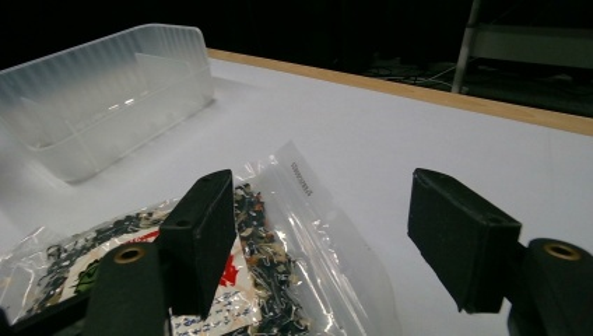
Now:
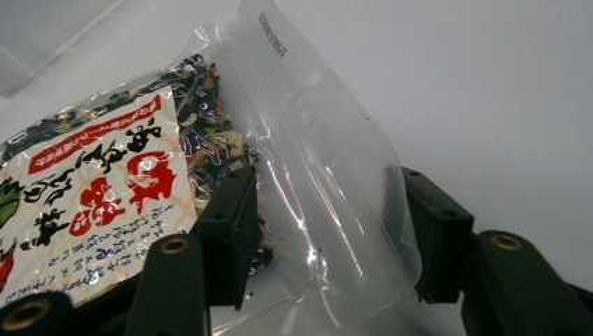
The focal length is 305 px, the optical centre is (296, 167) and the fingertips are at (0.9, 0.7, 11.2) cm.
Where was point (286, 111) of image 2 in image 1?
[313, 234]
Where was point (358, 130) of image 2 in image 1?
[363, 256]
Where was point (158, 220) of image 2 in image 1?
[229, 301]
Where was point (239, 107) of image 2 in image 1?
[279, 226]
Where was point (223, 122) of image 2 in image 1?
[270, 236]
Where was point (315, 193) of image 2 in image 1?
[337, 293]
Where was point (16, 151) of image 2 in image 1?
[105, 238]
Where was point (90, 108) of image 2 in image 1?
[165, 211]
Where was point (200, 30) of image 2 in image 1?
[248, 165]
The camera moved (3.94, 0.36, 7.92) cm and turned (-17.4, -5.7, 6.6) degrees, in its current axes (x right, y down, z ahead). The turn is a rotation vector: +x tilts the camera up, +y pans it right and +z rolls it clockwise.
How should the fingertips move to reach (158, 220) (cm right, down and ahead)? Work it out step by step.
Match in image 1: (229, 301)
Lens distortion: small
Without the rotation = (229, 301) rotated by (17.4, 5.7, -6.6) degrees = (274, 204)
Disparity in x = 274 − 158 = 116 px
Pixels from centre = 274 − 296 = -22 px
Depth = (focal length × move right − pixels from centre × move ahead) / disparity = (305 × 3.94 − (-22) × 7.92) / 116 = (1201.7 − (-174.24)) / 116 = 1375.94 / 116 = 11.9 cm
Right of the camera = (x − centre x) × depth / focal length = (158 − 296) × 11.9 / 305 = -5.4 cm
Down from the camera = (y − centre y) × depth / focal length = (220 − 167) × 11.9 / 305 = 2.1 cm
Offset = (right, down, depth) − fingertips = (-5.4, 2.1, 11.9) − (0.9, 0.7, 11.2) = (-6.3, 1.4, 0.7) cm
Would closing now pinch that exact spot? no
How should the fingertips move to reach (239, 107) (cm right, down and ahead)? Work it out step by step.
Match in image 1: (279, 226)
Lens distortion: small
Without the rotation = (279, 226) rotated by (17.4, 5.7, -6.6) degrees = (311, 132)
Disparity in x = 311 − 239 = 72 px
Pixels from centre = 311 − 296 = 15 px
Depth = (focal length × move right − pixels from centre × move ahead) / disparity = (305 × 3.94 − 15 × 7.92) / 72 = (1201.7 − 118.8) / 72 = 1082.9 / 72 = 15.0 cm
Right of the camera = (x − centre x) × depth / focal length = (239 − 296) × 15.0 / 305 = -2.8 cm
Down from the camera = (y − centre y) × depth / focal length = (107 − 167) × 15.0 / 305 = -3.0 cm
Offset = (right, down, depth) − fingertips = (-2.8, -3.0, 15.0) − (0.9, 0.7, 11.2) = (-3.7, -3.7, 3.8) cm
Would closing now pinch that exact spot? no
